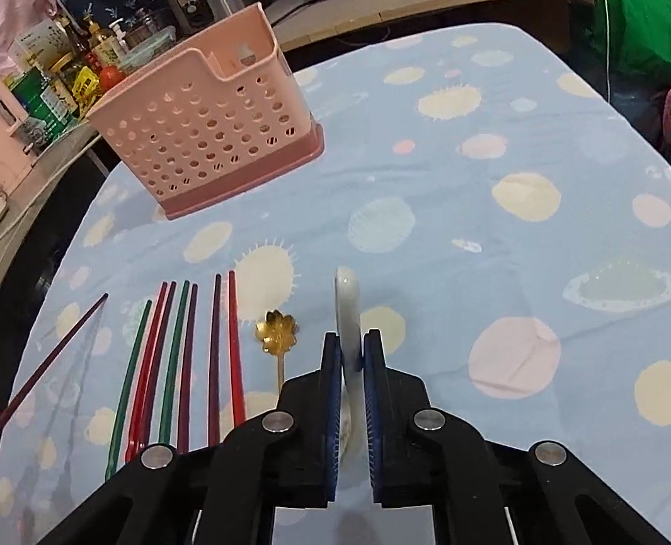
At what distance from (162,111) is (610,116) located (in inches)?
15.21

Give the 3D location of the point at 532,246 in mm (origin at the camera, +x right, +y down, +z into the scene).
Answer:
(119, -14, 214)

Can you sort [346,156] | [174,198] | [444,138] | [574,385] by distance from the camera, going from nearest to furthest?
[574,385]
[444,138]
[346,156]
[174,198]

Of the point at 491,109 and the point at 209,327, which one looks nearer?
the point at 209,327

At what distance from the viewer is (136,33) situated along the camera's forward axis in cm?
86.8

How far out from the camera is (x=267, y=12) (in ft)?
2.42

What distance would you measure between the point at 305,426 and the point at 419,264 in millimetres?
175

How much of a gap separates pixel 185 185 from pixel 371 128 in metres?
0.19

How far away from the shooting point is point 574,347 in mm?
171

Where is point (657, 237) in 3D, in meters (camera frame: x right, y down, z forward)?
(0.199, -0.018, 0.181)

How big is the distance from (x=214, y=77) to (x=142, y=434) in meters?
0.28

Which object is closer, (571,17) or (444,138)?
(444,138)

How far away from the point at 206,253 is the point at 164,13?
3.225 feet

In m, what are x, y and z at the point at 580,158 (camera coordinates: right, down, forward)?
(0.181, -0.082, 0.238)

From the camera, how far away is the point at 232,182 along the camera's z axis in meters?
0.36

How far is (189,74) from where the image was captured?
26.9cm

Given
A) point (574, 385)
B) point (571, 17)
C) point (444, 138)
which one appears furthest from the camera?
point (571, 17)

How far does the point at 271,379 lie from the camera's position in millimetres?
232

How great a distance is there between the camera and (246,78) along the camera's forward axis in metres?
0.28

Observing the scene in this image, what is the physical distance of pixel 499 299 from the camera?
0.20 meters

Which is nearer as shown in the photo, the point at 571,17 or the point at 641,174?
the point at 641,174

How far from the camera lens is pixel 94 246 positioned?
0.43 meters

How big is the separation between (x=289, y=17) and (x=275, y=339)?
659mm
